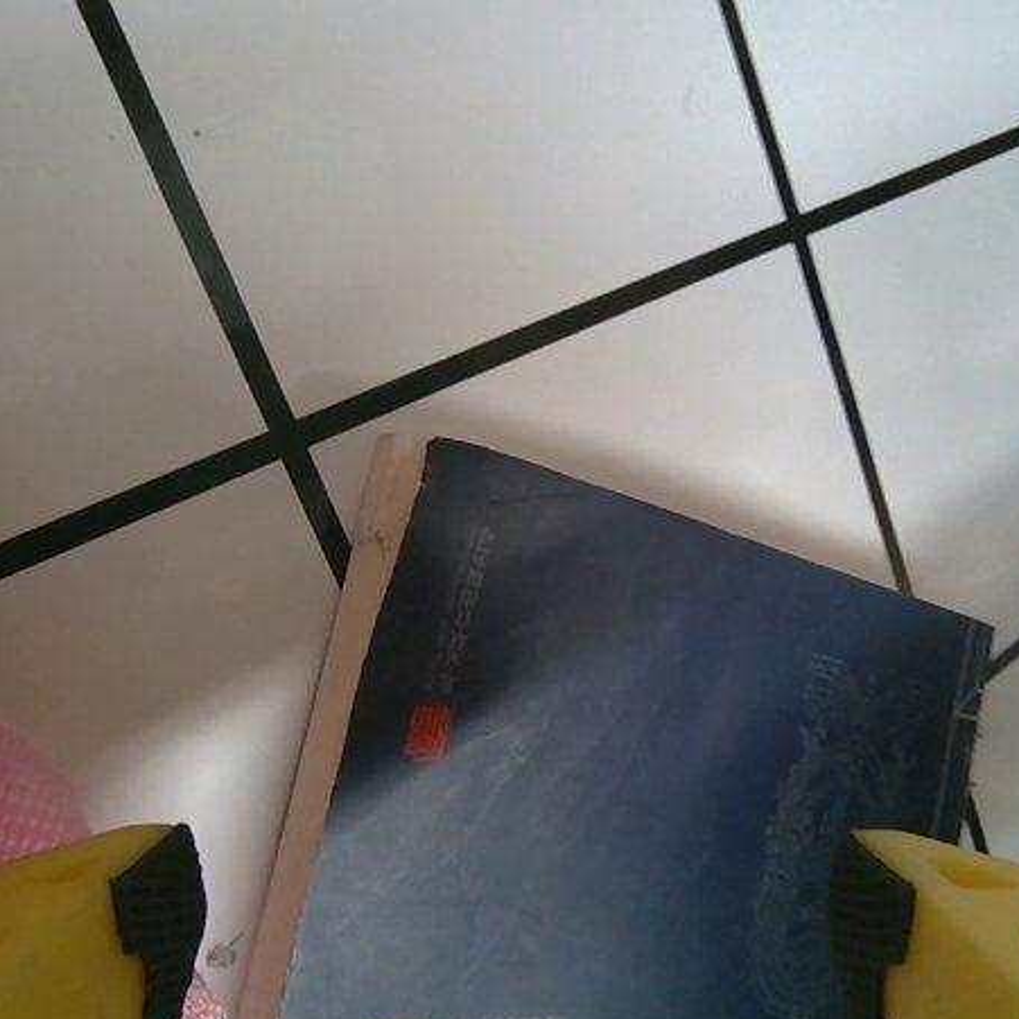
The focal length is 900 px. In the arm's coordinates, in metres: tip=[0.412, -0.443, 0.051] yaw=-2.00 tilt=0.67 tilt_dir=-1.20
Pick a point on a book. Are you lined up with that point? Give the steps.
Book: at (606, 724)
Where the gripper would land if lowered straight down: (410, 805)
Offset right in the picture ≈ 0.032 m
Offset up in the picture ≈ 0.008 m
Picture right, in the arm's axes = (cos(yaw), sin(yaw)) = (cos(-2.00), sin(-2.00)) = (-0.416, -0.909)
Picture up, in the arm's axes = (-sin(yaw), cos(yaw)) = (0.909, -0.416)
Move = offset right · picture right + offset up · picture up = 0.032 · (-0.416, -0.909) + 0.008 · (0.909, -0.416) = (-0.006, -0.032) m
Goal = tip + move = (0.412, -0.443) + (-0.006, -0.032) = (0.406, -0.475) m
Length of the move = √((-0.006)² + (-0.032)²) = 0.033 m
Lined up (within 0.02 m)? 0.033 ≥ 0.02, so no
